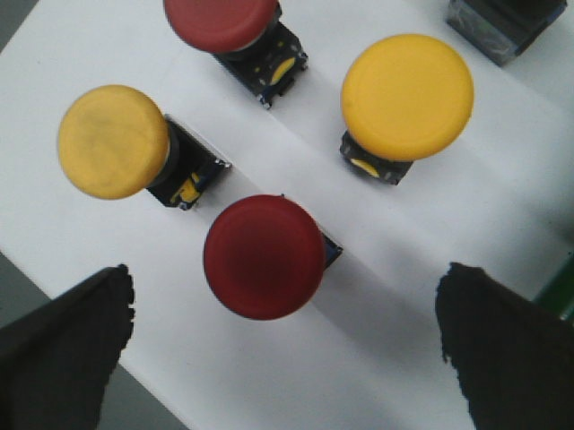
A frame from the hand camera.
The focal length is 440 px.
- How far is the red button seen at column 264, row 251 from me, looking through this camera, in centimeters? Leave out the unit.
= 13.4
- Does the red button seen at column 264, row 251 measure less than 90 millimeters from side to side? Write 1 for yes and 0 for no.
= 1
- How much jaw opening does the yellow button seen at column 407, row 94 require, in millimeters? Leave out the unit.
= 38
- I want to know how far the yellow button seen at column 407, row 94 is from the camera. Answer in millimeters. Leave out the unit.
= 130
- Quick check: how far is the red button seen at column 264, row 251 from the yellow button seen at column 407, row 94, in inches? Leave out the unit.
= 2.5
